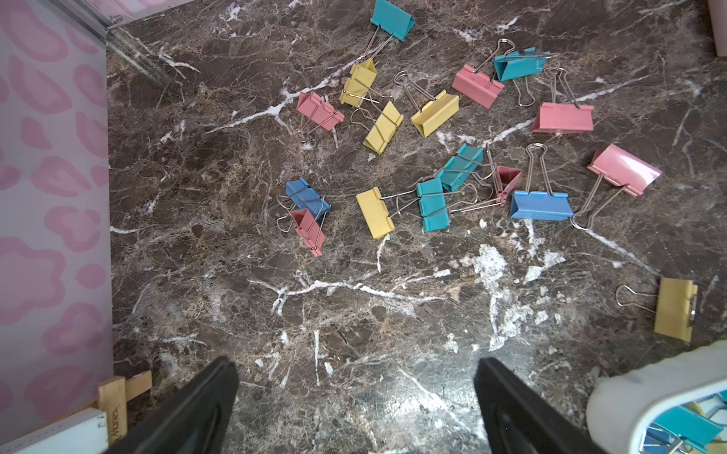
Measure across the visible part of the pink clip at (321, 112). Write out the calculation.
Physical size ≈ 5.1 cm
Edges: (298, 96), (336, 123)
Apparent size = √((336 - 298)² + (123 - 96)²) = 47 px
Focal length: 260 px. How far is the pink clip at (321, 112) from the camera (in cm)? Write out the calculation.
Depth = focal length · physical size / apparent size = 260 · 5.1 / 47 = 28.2 cm
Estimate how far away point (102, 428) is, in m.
0.241
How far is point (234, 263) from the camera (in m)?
0.317
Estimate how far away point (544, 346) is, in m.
0.257
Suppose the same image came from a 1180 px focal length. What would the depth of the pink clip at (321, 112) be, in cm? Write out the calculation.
Depth = focal length · physical size / apparent size = 1180 · 5.1 / 47 = 128.0 cm
